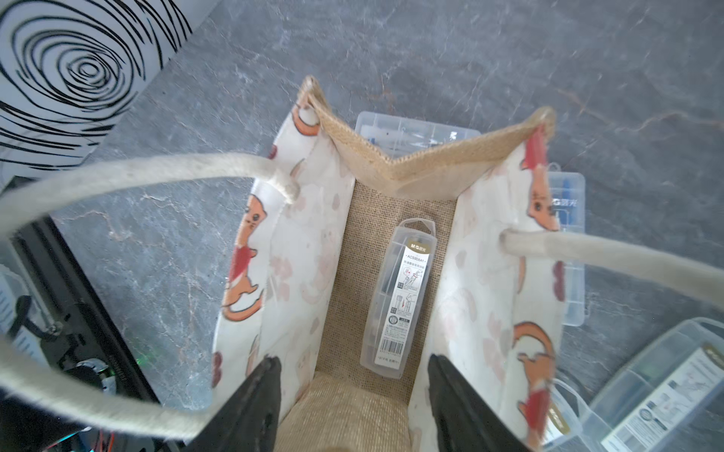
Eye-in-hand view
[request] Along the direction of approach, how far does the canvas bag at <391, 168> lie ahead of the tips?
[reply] 6.5 centimetres
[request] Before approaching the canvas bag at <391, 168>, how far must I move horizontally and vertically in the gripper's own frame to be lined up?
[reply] Right by 1.7 centimetres / up by 5.4 centimetres
